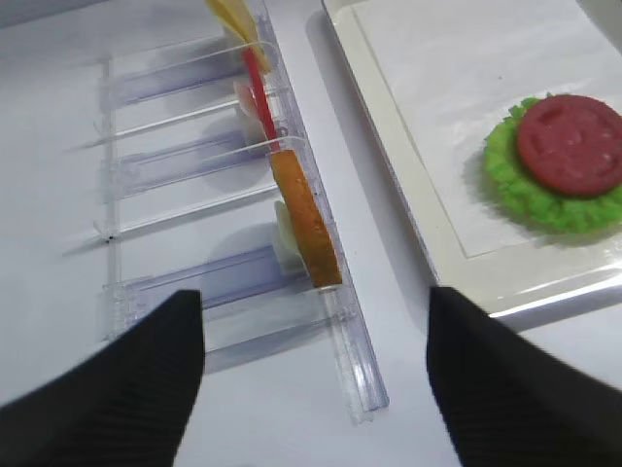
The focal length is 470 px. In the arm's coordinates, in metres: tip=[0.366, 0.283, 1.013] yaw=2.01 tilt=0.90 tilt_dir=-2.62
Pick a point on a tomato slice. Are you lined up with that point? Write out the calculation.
Tomato slice: at (569, 133)
Going straight down, the gripper lands at: (345, 422)
Error right in the image: about 0.173 m
Error up in the image: about 0.190 m
Image right, in the arm's axes = (cos(yaw), sin(yaw)) = (cos(2.01), sin(2.01)) = (-0.425, 0.905)
Image up, in the arm's axes = (-sin(yaw), cos(yaw)) = (-0.905, -0.425)
Move = error right * image right + error up * image up = 0.173 * (-0.425, 0.905) + 0.190 * (-0.905, -0.425) = (-0.245, 0.076) m
New position = tip + move = (0.366, 0.283) + (-0.245, 0.076) = (0.121, 0.359) m
Distance to move = sqrt((-0.245)^2 + 0.076^2) = 0.257 m
Lined up (within 0.02 m)? 0.257 >= 0.02, so no
